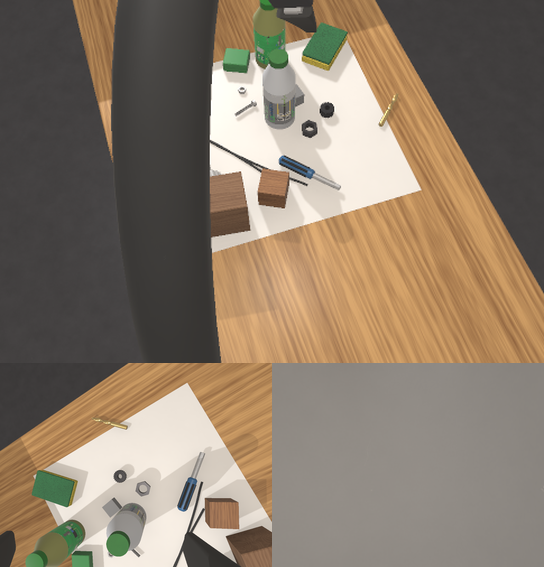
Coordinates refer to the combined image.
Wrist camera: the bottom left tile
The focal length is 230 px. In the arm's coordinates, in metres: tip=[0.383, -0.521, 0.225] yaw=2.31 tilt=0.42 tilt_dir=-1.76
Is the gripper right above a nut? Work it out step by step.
Nut: pixel (141, 493)
Spot straight below the gripper: (142, 486)
Gap right in the picture ≈ -0.002 m
Gap up in the picture ≈ -0.011 m
Picture right, in the arm's axes = (cos(yaw), sin(yaw)) = (cos(2.31), sin(2.31)) = (-0.674, 0.739)
Picture up, in the arm's axes = (-sin(yaw), cos(yaw)) = (-0.739, -0.674)
Move = gap right × picture right + gap up × picture up = -0.002 × (-0.674, 0.739) + (-0.011) × (-0.739, -0.674) = (0.009, 0.006) m
Target = tip + move = (0.383, -0.521) + (0.009, 0.006) = (0.392, -0.515) m
Length of the move = √(0.009² + 0.006²) = 0.011 m
Lined up (within 0.02 m)? 0.011 < 0.02, so yes
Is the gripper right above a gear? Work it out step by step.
Gear: pixel (118, 478)
Spot straight below the gripper: (142, 486)
Gap right in the picture ≈ -0.047 m
Gap up in the picture ≈ 0.016 m
Picture right, in the arm's axes = (cos(yaw), sin(yaw)) = (cos(2.31), sin(2.31)) = (-0.674, 0.739)
Picture up, in the arm's axes = (-sin(yaw), cos(yaw)) = (-0.739, -0.674)
Move = gap right × picture right + gap up × picture up = -0.047 × (-0.674, 0.739) + 0.016 × (-0.739, -0.674) = (0.020, -0.046) m
Target = tip + move = (0.383, -0.521) + (0.020, -0.046) = (0.403, -0.567) m
Length of the move = √(0.020² + (-0.046)²) = 0.050 m
Lined up (within 0.02 m)? 0.050 ≥ 0.02, so no
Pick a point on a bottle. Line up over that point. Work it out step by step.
Bottle: pixel (126, 529)
Spot straight below the gripper: (142, 486)
Gap right in the picture ≈ -0.011 m
Gap up in the picture ≈ -0.047 m
Picture right, in the arm's axes = (cos(yaw), sin(yaw)) = (cos(2.31), sin(2.31)) = (-0.674, 0.739)
Picture up, in the arm's axes = (-sin(yaw), cos(yaw)) = (-0.739, -0.674)
Move = gap right × picture right + gap up × picture up = -0.011 × (-0.674, 0.739) + (-0.047) × (-0.739, -0.674) = (0.042, 0.024) m
Target = tip + move = (0.383, -0.521) + (0.042, 0.024) = (0.425, -0.497) m
Length of the move = √(0.042² + 0.024²) = 0.048 m
Already lined up (within 0.02 m)? 0.048 ≥ 0.02, so no
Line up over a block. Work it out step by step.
Block: pixel (222, 513)
Spot straight below the gripper: (142, 486)
Gap right in the picture ≈ 0.133 m
Gap up in the picture ≈ -0.036 m
Picture right, in the arm's axes = (cos(yaw), sin(yaw)) = (cos(2.31), sin(2.31)) = (-0.674, 0.739)
Picture up, in the arm's axes = (-sin(yaw), cos(yaw)) = (-0.739, -0.674)
Move = gap right × picture right + gap up × picture up = 0.133 × (-0.674, 0.739) + (-0.036) × (-0.739, -0.674) = (-0.063, 0.123) m
Target = tip + move = (0.383, -0.521) + (-0.063, 0.123) = (0.320, -0.398) m
Length of the move = √((-0.063)² + 0.123²) = 0.138 m
Already lined up (within 0.02 m)? 0.138 ≥ 0.02, so no
